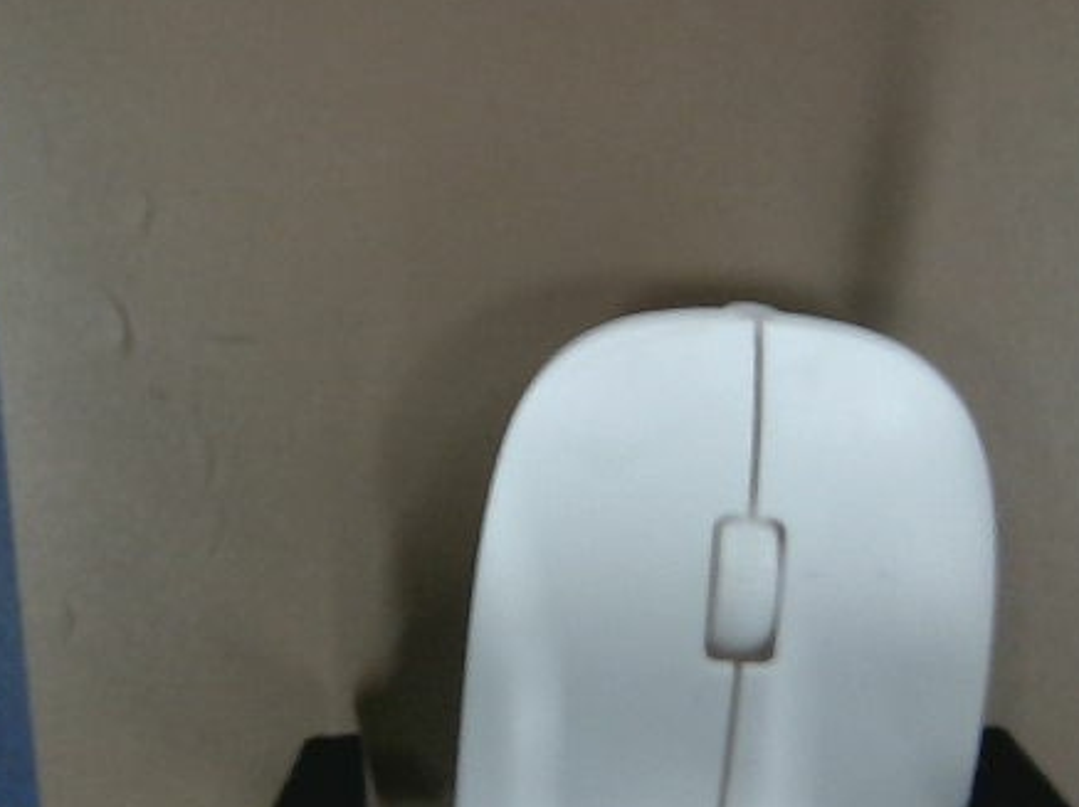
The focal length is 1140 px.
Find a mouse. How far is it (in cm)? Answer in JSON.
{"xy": [734, 618], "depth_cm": 12.0}
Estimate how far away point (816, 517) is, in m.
0.119
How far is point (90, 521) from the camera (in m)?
0.140
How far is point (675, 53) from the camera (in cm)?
12.3
